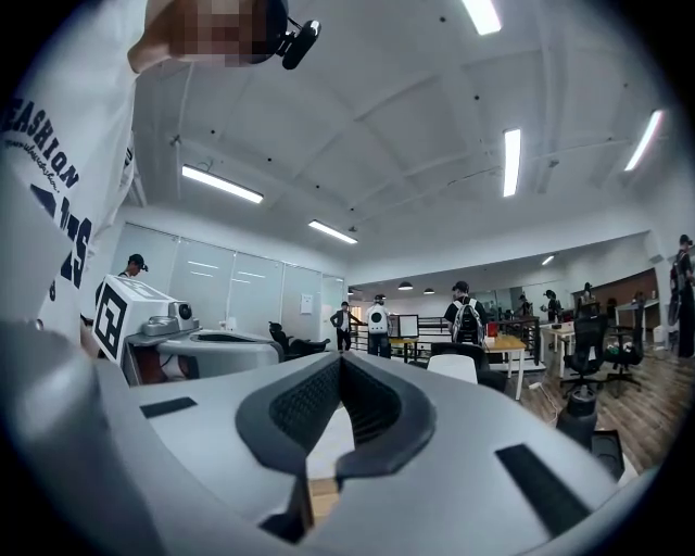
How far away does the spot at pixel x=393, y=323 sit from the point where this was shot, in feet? 10.3 feet
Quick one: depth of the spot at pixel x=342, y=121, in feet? 6.0 feet
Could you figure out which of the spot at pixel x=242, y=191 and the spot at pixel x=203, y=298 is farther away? The spot at pixel x=203, y=298
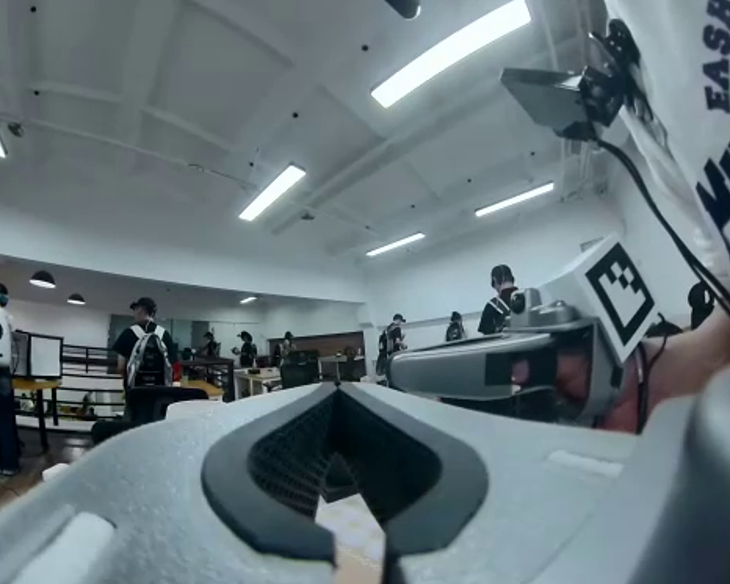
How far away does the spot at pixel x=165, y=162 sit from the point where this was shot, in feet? 7.7 feet
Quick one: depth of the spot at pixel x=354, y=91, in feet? 6.4 feet
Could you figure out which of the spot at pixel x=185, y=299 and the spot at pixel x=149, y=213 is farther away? The spot at pixel x=185, y=299
